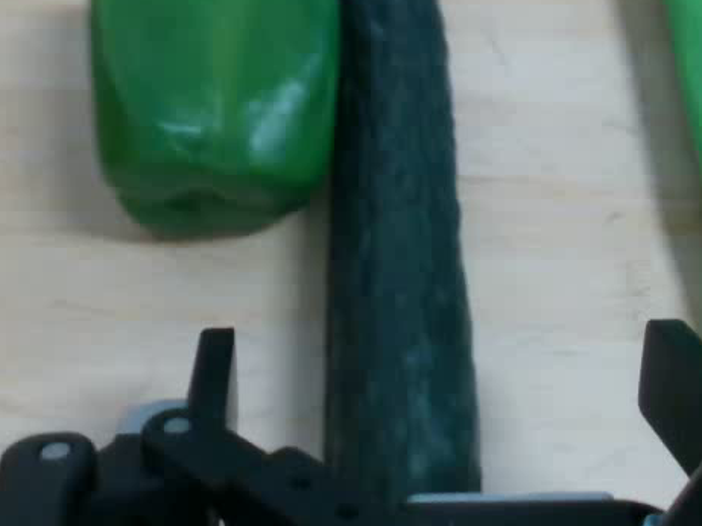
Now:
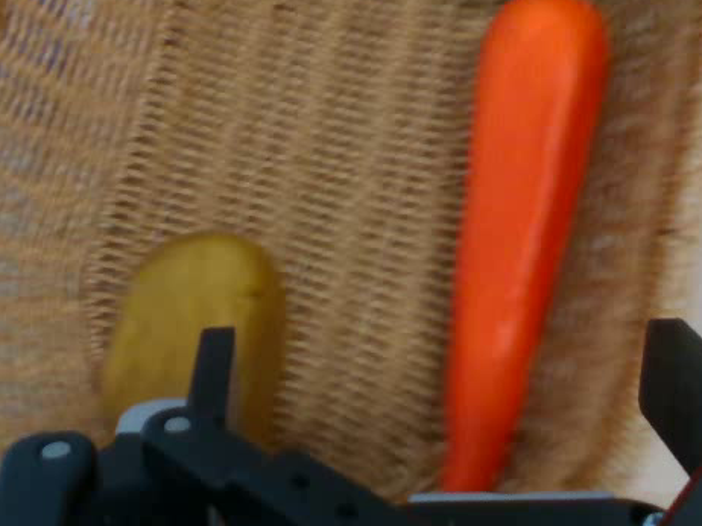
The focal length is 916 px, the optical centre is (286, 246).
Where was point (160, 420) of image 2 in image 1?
on the gripper
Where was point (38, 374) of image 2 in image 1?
out of view
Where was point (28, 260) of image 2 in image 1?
out of view
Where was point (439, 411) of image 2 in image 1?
out of view
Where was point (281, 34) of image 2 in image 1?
out of view
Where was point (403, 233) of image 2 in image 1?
out of view
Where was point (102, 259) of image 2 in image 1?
out of view
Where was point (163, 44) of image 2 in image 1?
out of view
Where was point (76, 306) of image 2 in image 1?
out of view
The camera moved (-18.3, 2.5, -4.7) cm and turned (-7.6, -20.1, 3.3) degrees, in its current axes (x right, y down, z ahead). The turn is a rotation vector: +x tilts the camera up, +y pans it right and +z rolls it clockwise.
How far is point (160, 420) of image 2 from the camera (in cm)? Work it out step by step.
In image 1: it moves with the camera, so can't triangulate
Depth by eye: about 13.8 cm
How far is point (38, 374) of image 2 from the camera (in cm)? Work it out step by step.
In image 1: out of view, so can't triangulate
Depth by eye: about 35.5 cm
